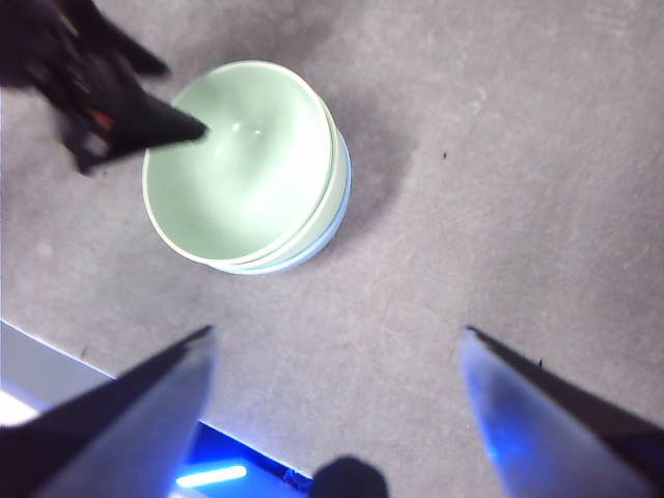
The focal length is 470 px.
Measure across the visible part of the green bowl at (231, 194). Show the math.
Real size: about 13.8 cm
Opposite edges: (192, 259), (288, 70)
Size in the image = sqrt((288 - 192)^2 + (259 - 70)^2) = 212 px
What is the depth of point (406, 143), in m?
0.37
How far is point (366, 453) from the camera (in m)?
0.32
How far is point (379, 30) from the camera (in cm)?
40.4
